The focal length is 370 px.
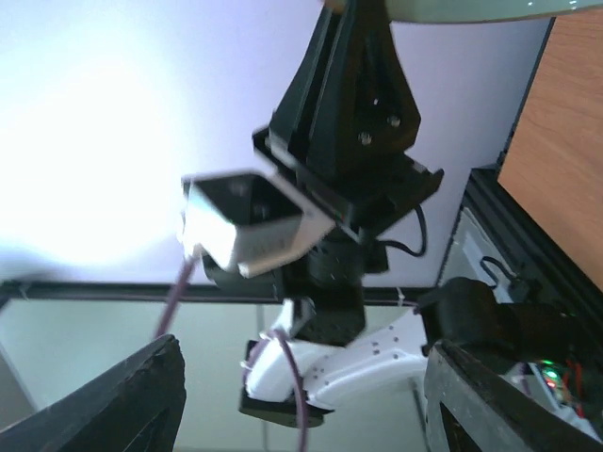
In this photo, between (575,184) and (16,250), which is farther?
(16,250)

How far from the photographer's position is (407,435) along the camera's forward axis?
3.938ft

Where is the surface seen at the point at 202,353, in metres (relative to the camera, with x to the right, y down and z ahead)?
(-0.274, 0.358, 1.018)

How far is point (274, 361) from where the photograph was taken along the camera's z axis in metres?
0.407

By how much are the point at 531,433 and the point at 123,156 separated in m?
0.673

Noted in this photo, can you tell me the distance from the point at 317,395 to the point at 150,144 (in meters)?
0.464

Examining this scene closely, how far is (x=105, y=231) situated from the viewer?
71.3 centimetres

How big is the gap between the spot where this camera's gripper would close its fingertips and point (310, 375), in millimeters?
405

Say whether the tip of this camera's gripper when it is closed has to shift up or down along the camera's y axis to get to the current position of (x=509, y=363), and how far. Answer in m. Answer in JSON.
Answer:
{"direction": "down", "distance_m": 0.104}

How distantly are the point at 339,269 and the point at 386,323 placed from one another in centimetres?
57.5

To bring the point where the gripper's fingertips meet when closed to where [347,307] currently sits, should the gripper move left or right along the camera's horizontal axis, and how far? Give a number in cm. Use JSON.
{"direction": "right", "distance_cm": 3.6}

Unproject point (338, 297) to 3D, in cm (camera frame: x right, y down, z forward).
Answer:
(3.1, 5.9, 30.1)

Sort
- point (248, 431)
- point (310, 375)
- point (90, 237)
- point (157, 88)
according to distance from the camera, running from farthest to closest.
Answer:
point (248, 431) → point (90, 237) → point (157, 88) → point (310, 375)

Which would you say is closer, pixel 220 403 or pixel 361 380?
pixel 361 380

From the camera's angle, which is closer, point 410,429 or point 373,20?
point 373,20

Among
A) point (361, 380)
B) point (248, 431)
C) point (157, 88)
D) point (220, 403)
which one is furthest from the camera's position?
point (248, 431)

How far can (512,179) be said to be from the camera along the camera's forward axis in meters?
0.507

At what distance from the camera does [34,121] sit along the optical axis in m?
0.588

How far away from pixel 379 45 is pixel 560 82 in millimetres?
375

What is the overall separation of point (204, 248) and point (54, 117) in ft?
1.869

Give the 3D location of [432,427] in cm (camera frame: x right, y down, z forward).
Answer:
(3.2, 4.9, 8.8)

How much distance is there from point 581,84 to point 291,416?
0.506m

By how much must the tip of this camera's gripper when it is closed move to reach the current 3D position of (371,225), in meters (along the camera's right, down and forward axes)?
(0.034, -0.032, 0.089)

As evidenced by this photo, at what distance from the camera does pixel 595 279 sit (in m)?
0.359

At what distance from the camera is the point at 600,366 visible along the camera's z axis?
34.0 centimetres

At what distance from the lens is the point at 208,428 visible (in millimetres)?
1264

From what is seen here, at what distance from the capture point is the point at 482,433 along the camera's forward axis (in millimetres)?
66
